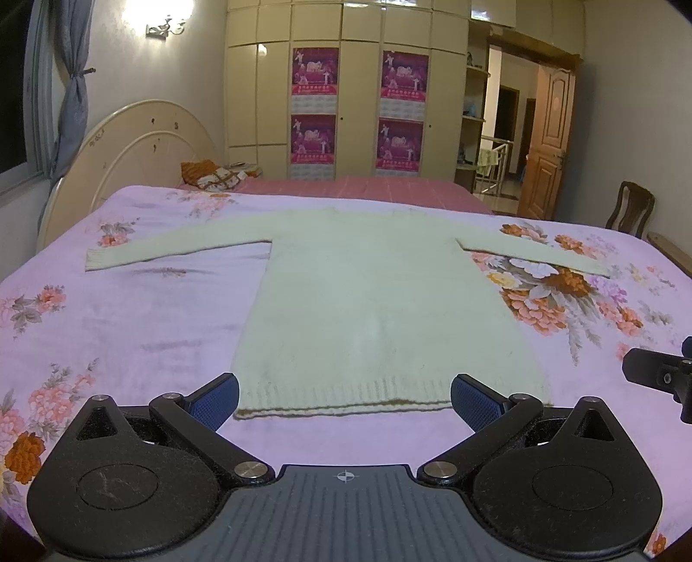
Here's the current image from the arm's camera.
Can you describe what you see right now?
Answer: A pale green long-sleeved knit top is spread out on a bed with a flowered lilac cover, in a room with tall cream cupboards and an open door, and my two black gripper fingers are in front.
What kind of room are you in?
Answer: I seem to be in a bedroom.
What's the depth to the sweater located at [380, 311]?
Answer: ~0.43 meters.
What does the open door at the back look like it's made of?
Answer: It looks like it's made of brown wood.
